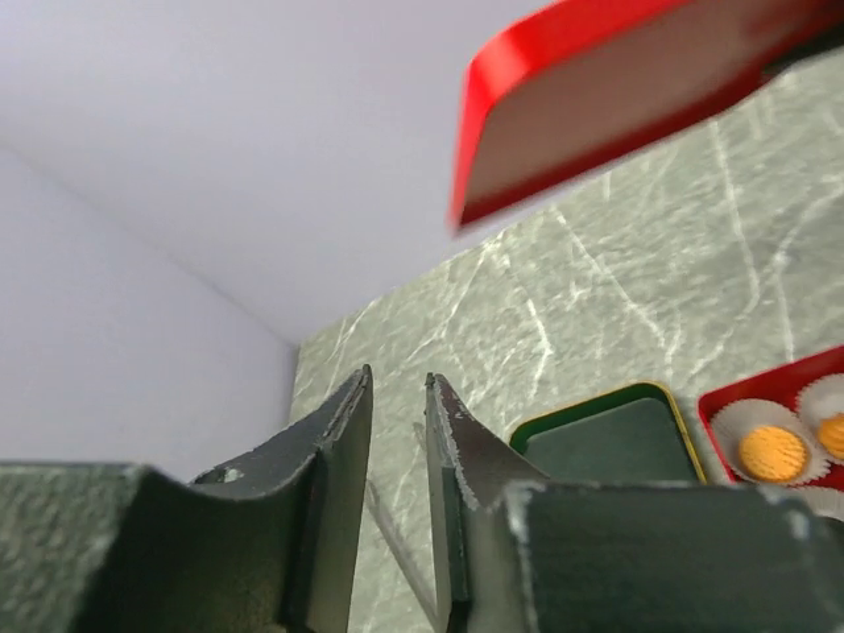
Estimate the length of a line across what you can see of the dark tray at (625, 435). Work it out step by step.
Real size ≈ 17.9 cm
Edge pixels: (512, 435), (686, 431)
Apparent size = √((686 − 512)² + (435 − 431)²) = 174 px
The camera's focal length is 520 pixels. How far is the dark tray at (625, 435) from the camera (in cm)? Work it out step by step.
Depth = focal length × real size ÷ apparent size = 520 × 17.9 ÷ 174 = 53.5 cm
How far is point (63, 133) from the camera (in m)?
0.690
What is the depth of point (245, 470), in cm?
7.6
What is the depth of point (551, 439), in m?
0.573
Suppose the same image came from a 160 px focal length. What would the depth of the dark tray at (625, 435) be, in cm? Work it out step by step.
Depth = focal length × real size ÷ apparent size = 160 × 17.9 ÷ 174 = 16.5 cm
